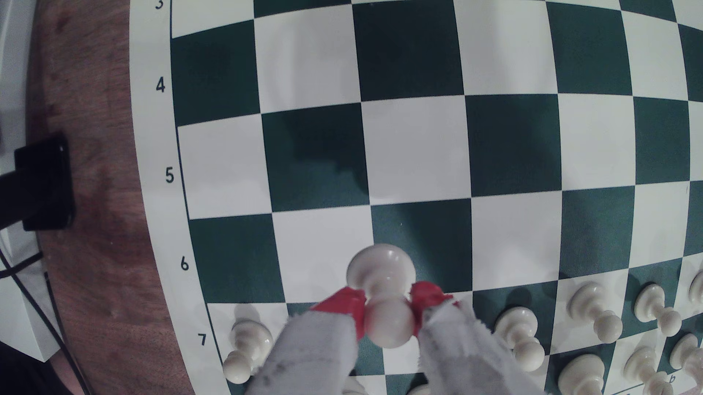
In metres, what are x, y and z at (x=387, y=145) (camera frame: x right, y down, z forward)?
(0.006, -0.022, 0.161)

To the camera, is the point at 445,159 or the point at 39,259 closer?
the point at 445,159

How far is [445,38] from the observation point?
0.152m

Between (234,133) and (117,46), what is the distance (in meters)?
0.074

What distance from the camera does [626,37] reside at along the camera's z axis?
0.478ft

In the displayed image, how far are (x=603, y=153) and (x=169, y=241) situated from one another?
183mm

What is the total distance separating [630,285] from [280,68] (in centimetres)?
17.5

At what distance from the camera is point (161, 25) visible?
6.04 inches

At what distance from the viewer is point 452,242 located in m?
0.169

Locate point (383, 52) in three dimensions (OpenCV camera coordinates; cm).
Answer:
(0.5, -5.5, 15.4)

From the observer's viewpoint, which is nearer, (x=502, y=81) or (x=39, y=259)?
(x=502, y=81)

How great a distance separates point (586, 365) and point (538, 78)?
0.128 m

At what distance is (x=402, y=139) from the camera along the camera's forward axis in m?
0.161

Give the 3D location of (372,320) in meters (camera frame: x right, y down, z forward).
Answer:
(0.001, 0.027, 0.104)

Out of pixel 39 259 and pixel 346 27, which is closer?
pixel 346 27

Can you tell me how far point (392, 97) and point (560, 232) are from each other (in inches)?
3.32

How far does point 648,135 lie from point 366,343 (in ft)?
0.494

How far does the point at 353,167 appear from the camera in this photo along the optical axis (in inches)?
6.44

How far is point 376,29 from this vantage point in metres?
0.152

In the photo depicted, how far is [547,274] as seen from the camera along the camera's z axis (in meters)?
0.170

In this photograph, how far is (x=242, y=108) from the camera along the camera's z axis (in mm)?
160
